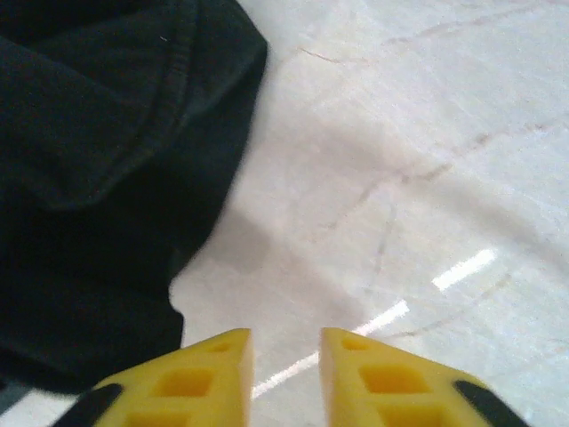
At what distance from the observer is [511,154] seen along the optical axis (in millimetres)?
139

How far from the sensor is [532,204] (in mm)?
141

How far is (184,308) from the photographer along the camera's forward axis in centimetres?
17.9

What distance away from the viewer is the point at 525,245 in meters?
0.144

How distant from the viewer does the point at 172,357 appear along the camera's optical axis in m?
0.075

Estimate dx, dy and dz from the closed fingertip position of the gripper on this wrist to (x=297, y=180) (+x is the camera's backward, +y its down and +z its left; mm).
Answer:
(-64, -51, -6)

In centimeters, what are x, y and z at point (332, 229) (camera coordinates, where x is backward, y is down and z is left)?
(-15.8, 0.6, -2.3)

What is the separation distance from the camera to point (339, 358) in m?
0.073

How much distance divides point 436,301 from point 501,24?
0.375 feet

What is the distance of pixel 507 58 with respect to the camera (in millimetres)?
133

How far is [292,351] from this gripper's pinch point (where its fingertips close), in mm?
86

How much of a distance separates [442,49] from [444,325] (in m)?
0.117

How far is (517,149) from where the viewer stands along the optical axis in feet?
0.454

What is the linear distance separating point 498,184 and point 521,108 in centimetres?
3.0

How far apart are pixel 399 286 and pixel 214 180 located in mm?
96

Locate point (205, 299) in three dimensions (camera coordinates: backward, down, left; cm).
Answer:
(-17.6, 4.3, 3.8)

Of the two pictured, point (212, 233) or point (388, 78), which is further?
point (212, 233)

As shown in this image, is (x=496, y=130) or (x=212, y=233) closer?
(x=496, y=130)

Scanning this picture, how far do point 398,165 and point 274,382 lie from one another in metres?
0.122

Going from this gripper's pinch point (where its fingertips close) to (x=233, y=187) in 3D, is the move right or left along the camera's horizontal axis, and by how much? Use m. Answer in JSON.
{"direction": "left", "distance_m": 0.023}

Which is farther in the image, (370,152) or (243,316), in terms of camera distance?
(243,316)

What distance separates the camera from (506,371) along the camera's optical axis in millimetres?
155

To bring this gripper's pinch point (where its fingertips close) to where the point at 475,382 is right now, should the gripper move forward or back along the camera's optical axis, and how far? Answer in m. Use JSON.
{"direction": "back", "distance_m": 0.029}

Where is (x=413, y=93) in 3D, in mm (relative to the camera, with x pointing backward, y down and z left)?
(-142, -49, -54)

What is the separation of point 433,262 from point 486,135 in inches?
2.24
